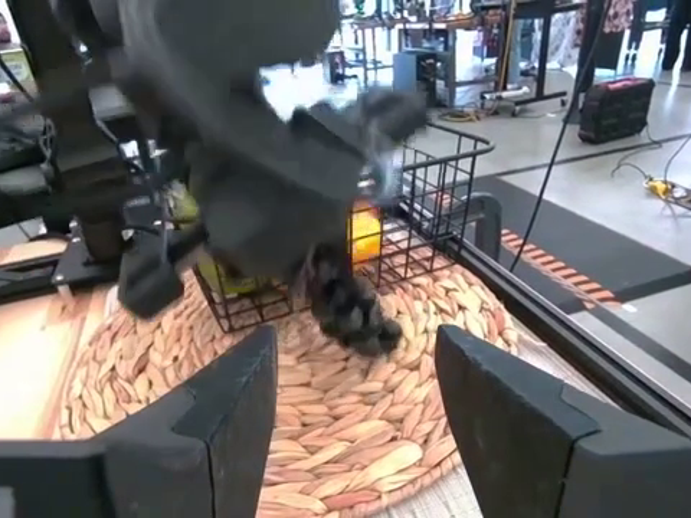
Find the real distance, not the image one, between the point at <210, 492> and the point at <114, 402>.
A: 202 mm
B: 120 mm
C: 72 mm
D: 338 mm
=> D
Please determine how far apart the point at <426, 307> and the point at <157, 59> are.
A: 505 mm
B: 324 mm
=> B
Let me know the depth of the point at <370, 340>.
A: 321 mm
B: 194 mm
=> A
From where the camera sits, does the point at <114, 402> lie nearer than the point at <157, 59>?
A: Yes
B: No
=> B
How much is the distance from the point at <297, 417> to the point at <92, 281>?
A: 658 mm
B: 170 mm
C: 1296 mm
D: 334 mm
=> D
Compare the depth of the point at <210, 492> and the point at <426, 307>. Which is farther?
A: the point at <210, 492>
B: the point at <426, 307>
=> B
